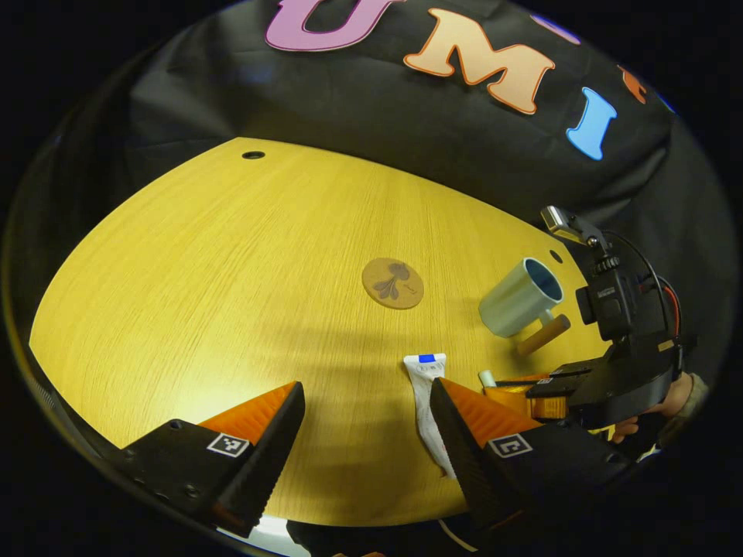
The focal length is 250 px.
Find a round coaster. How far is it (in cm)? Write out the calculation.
Location: (392, 281)
Edges: (363, 272), (422, 294)
Apparent size = sqrt((422 - 363)^2 + (294 - 272)^2) = 63 px
Actual size: about 8.4 cm
Distance from the camera = focal length * actual size / apparent size = 250 * 8.4 / 63 = 33.3 cm
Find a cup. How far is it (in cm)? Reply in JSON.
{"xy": [523, 296], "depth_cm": 25.7}
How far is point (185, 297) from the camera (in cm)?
21.3
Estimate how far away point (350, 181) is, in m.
0.47
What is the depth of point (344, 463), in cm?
16.5
